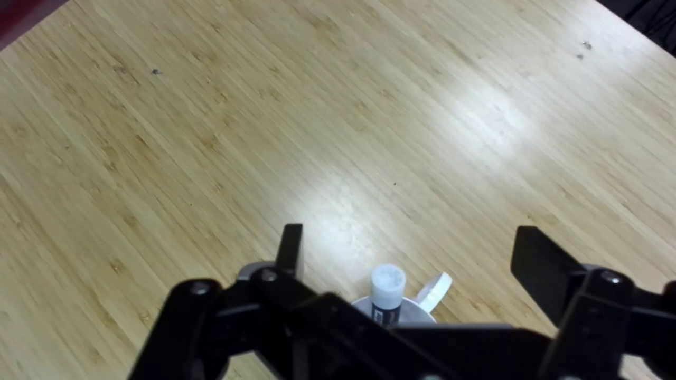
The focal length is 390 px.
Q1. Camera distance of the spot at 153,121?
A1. 34.7 cm.

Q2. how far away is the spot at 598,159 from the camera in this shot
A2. 32.9 cm.

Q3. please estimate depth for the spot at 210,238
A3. 32.2 cm.

